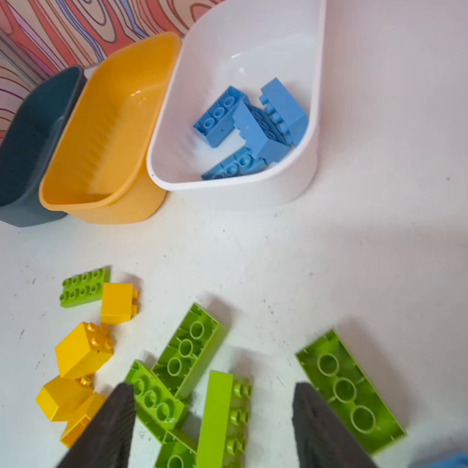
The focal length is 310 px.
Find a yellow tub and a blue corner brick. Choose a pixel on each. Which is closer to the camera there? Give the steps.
Yellow tub: pixel (99, 185), depth ≈ 43.7 cm
Blue corner brick: pixel (215, 124), depth ≈ 34.7 cm
Compare the depths: 34.7 < 43.7
Closer: blue corner brick
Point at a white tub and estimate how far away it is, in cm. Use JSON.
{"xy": [255, 39], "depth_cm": 38.8}
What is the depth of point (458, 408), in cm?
18.0
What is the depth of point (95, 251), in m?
0.387
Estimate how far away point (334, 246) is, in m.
0.253
